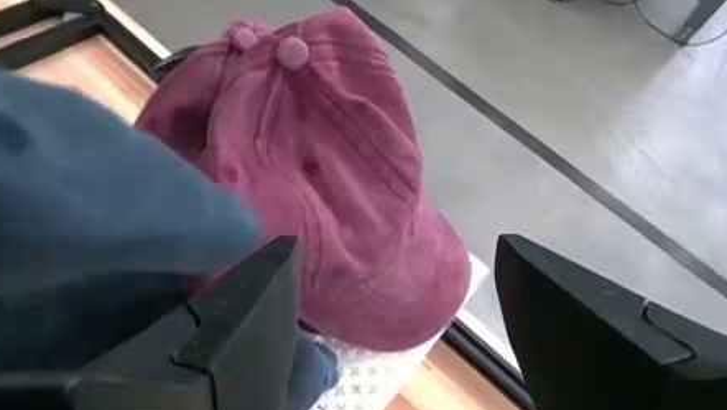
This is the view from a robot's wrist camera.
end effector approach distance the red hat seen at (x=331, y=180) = 0.197 m
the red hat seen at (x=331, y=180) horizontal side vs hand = Left
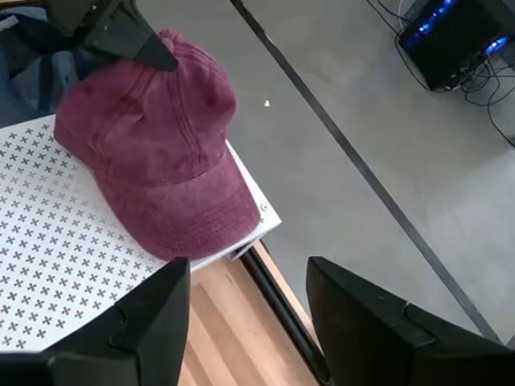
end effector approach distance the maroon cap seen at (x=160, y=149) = 0.245 m
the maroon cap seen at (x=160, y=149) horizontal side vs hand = Left
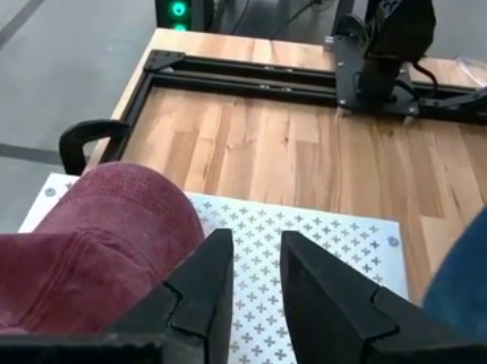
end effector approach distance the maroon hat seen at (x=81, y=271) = 0.134 m
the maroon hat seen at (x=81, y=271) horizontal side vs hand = Left
